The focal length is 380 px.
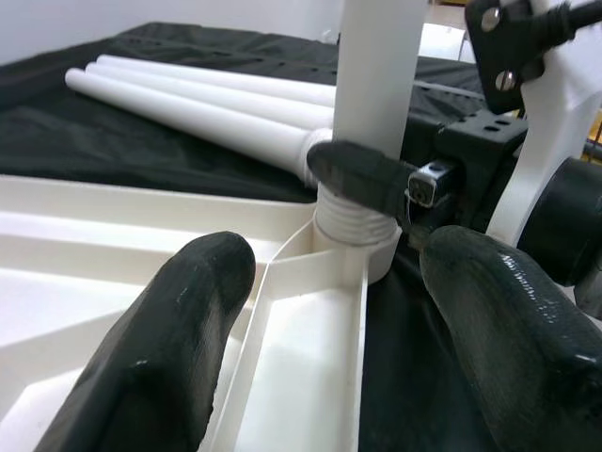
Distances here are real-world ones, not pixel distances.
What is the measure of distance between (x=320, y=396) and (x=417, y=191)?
9.9cm

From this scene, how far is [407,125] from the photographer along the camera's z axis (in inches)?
6.59

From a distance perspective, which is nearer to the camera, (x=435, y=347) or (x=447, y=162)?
(x=447, y=162)

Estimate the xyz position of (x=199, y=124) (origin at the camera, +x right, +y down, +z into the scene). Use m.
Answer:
(-0.097, -0.090, 0.345)

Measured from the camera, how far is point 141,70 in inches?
17.84

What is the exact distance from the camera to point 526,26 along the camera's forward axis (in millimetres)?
107

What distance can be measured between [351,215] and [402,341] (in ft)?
0.240

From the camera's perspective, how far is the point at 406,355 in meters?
0.196

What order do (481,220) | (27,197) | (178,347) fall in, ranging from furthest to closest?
(27,197)
(481,220)
(178,347)

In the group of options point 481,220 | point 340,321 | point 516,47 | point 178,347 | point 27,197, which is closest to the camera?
point 178,347

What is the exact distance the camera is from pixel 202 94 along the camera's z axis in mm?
393

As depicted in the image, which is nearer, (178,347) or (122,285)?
(178,347)

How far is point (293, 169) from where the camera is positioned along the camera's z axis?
0.293 metres

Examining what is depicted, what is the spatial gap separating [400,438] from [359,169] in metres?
0.119

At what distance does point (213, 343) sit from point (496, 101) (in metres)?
0.118

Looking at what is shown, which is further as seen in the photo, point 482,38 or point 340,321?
point 340,321

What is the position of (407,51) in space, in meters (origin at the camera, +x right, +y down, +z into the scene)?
(0.039, -0.068, 0.150)

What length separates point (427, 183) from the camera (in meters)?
0.134

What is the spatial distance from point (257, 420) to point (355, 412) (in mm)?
42

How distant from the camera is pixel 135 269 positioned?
8.71 inches

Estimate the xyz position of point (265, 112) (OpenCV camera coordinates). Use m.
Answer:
(-0.039, -0.105, 0.358)

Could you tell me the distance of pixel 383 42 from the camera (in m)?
0.147

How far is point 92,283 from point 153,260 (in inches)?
1.70
